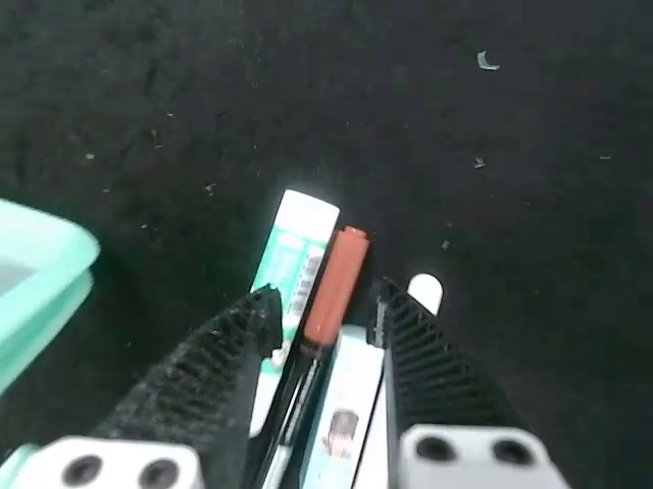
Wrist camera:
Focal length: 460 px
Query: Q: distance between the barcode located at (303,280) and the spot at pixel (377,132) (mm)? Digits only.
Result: 60
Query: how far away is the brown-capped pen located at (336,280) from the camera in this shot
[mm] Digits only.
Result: 161
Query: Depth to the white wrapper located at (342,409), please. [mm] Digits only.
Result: 157
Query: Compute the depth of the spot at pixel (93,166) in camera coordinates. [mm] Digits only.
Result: 164
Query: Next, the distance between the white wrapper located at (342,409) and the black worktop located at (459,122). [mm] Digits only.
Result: 109
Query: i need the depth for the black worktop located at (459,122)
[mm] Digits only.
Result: 168
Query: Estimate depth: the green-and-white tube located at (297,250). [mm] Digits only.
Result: 153
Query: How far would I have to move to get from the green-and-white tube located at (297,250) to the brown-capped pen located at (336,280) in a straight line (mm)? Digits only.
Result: 19
